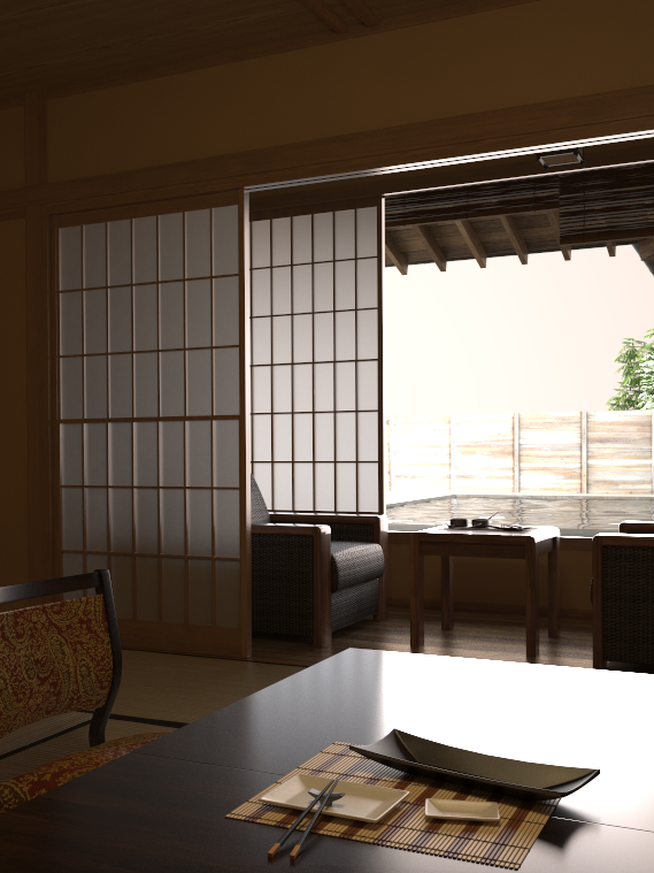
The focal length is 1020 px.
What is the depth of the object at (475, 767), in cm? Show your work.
Edges: (352, 745), (577, 789)
Physical size: about 34.5 cm
Size in the image = sqrt((577 - 352)^2 + (789 - 745)^2) = 229 px
Depth = focal length * physical size / size in the image = 1020 * 34.5 / 229 = 153.7 cm
